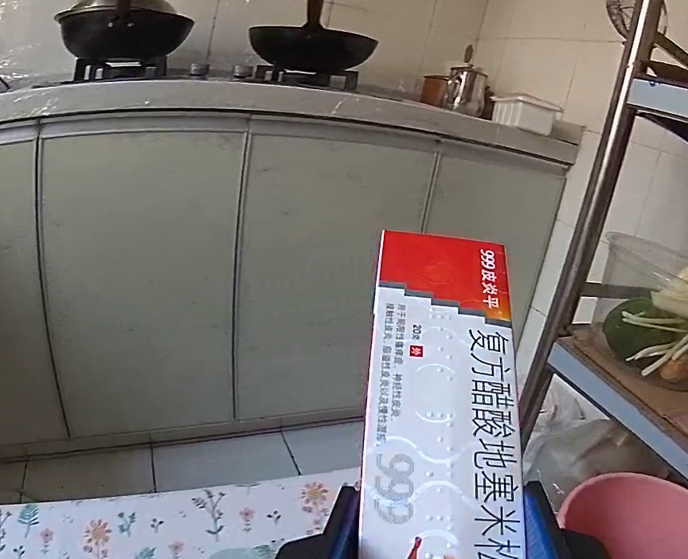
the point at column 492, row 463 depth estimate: 10.7cm
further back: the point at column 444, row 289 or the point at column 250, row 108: The point at column 250, row 108
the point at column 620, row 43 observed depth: 96.4cm
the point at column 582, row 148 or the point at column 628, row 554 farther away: The point at column 582, row 148
